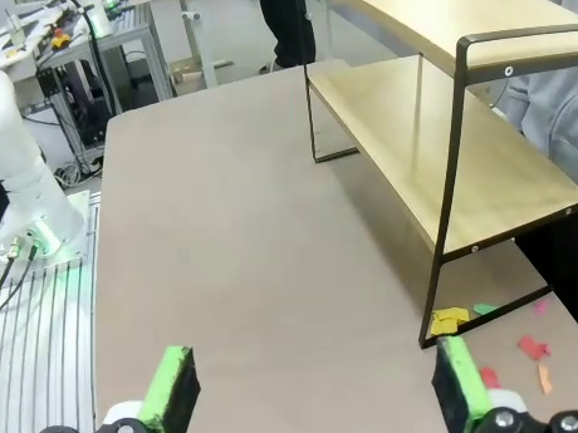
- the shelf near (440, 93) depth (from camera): 60.9 centimeters
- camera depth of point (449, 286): 56.0 centimeters
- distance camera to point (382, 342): 51.7 centimeters
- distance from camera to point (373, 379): 48.3 centimeters
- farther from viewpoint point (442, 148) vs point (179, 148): point (179, 148)
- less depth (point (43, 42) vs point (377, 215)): point (377, 215)
